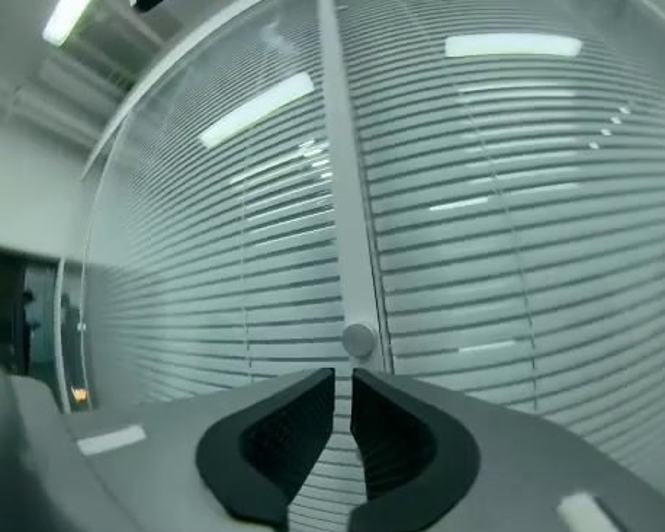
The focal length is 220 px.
Depth comparison of point (414, 211) and point (424, 422): the farther is point (414, 211).
Depth comparison of point (508, 403) and point (511, 172): the farther is point (511, 172).
The distance of point (507, 228) from point (414, 211) is about 10.4 centimeters.
A straight line from point (511, 172) to point (424, 422) would be 27.6 centimeters long.
